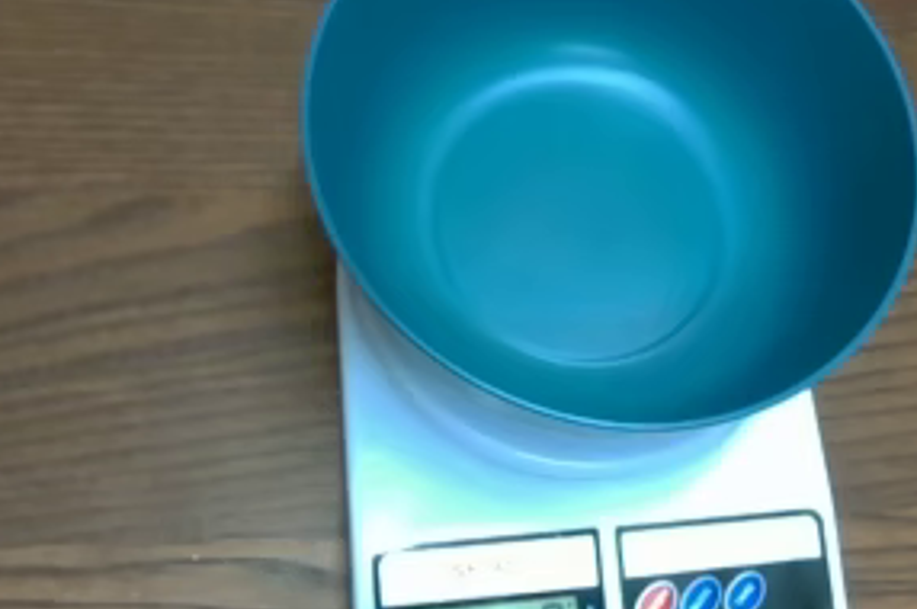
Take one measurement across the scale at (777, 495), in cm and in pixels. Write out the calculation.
Physical size ~ 15.1 cm
Edges: (348, 522), (831, 494)
Apparent size = sqrt((831 - 348)**2 + (522 - 494)**2) = 484 px
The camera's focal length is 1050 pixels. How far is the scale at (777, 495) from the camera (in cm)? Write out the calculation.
Depth = focal length * physical size / apparent size = 1050 * 15.1 / 484 = 32.8 cm
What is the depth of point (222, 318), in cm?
34.0
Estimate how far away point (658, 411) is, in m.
0.294
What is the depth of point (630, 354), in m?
0.321
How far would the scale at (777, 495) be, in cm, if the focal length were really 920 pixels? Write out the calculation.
Depth = focal length * physical size / apparent size = 920 * 15.1 / 484 = 28.7 cm
